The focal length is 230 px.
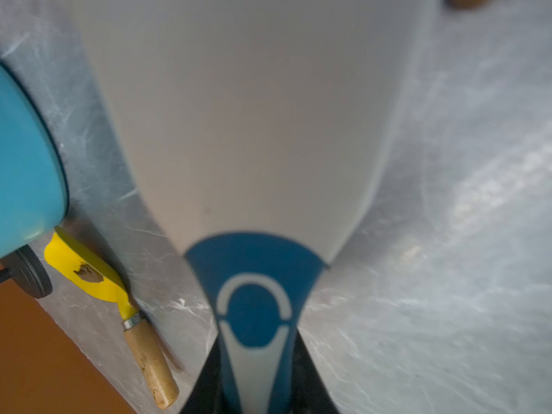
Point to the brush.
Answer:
(252, 143)

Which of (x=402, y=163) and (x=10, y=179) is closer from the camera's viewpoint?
(x=402, y=163)

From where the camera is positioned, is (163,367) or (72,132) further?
(163,367)

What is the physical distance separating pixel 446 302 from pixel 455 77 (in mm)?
80

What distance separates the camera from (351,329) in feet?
0.42

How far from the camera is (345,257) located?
0.363 ft

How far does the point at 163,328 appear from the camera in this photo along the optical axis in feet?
0.72

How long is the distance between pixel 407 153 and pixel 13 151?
23.1 cm

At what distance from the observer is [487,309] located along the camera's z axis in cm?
9.5

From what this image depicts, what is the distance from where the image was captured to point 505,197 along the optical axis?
7.9cm

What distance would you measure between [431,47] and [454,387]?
0.446ft

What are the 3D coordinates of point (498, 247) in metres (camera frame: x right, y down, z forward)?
(0.076, 0.013, 0.086)

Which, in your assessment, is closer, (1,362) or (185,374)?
(185,374)

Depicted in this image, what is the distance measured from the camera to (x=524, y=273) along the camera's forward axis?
0.282ft

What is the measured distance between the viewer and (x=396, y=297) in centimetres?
10.9

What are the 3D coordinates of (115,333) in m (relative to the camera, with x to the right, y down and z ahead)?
(-0.207, 0.152, 0.285)

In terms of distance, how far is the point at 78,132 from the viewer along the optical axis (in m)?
0.15

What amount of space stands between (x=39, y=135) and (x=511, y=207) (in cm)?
26.2
